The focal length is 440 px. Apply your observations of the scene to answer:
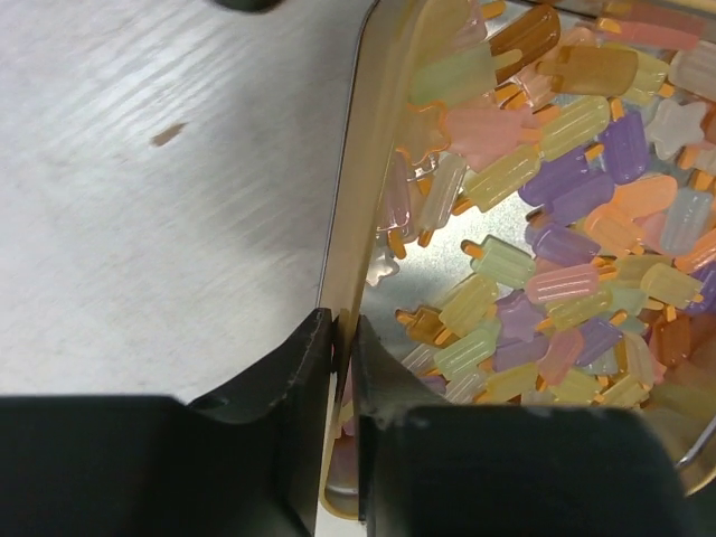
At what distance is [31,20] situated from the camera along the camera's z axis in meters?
0.123

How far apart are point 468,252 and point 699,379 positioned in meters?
0.128

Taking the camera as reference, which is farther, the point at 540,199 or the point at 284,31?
the point at 540,199

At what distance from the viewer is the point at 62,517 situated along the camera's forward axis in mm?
28

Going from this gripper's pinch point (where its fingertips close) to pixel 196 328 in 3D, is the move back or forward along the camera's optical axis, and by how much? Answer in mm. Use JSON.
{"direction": "forward", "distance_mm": 31}

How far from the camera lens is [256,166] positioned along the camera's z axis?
0.154 meters

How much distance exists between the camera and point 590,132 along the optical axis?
14.9 centimetres

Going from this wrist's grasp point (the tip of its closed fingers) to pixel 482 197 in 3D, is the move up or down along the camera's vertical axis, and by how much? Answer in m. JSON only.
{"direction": "up", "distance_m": 0.044}

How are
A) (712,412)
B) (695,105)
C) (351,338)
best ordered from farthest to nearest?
(712,412)
(695,105)
(351,338)

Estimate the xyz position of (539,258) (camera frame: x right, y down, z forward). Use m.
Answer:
(0.071, -0.006, 0.170)

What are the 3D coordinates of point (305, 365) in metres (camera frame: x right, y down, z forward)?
(-0.011, 0.020, 0.095)

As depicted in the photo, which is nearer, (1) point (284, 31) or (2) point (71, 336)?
(1) point (284, 31)

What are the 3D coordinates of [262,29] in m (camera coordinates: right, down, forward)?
(-0.029, -0.075, 0.134)

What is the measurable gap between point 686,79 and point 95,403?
0.613 ft

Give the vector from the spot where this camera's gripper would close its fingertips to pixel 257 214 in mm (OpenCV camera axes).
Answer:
(-31, -39, 13)

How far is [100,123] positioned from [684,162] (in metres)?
0.200

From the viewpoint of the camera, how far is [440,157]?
0.146m

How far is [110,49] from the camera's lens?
0.426ft

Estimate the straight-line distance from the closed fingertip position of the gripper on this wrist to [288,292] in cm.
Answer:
3.9

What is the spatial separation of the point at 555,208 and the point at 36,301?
7.73 inches

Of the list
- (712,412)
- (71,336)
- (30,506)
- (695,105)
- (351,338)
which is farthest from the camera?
(712,412)

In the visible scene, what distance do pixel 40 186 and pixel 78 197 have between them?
0.012 metres

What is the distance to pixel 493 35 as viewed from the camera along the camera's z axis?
133 millimetres

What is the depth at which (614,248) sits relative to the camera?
0.169 meters

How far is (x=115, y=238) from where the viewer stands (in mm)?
157

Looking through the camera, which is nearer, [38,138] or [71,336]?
[38,138]

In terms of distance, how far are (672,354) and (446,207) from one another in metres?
0.129
